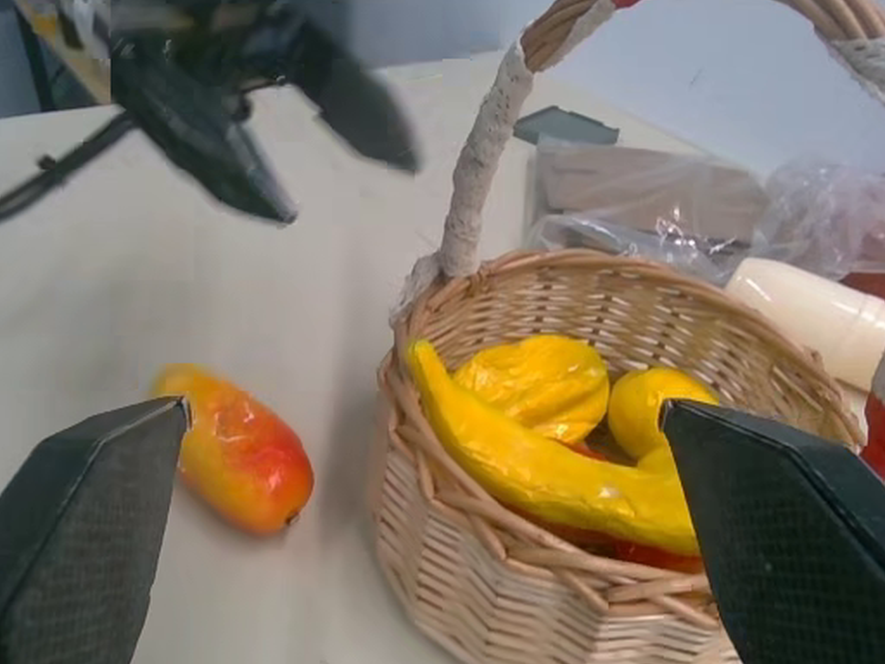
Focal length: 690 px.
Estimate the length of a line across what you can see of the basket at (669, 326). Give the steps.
True span ≈ 17.7 cm
Opposite edges: (445, 232), (840, 398)
Apparent span = √((840 − 445)² + (398 − 232)²) = 428 px
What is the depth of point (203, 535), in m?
0.317
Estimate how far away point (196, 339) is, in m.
0.424
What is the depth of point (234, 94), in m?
0.244
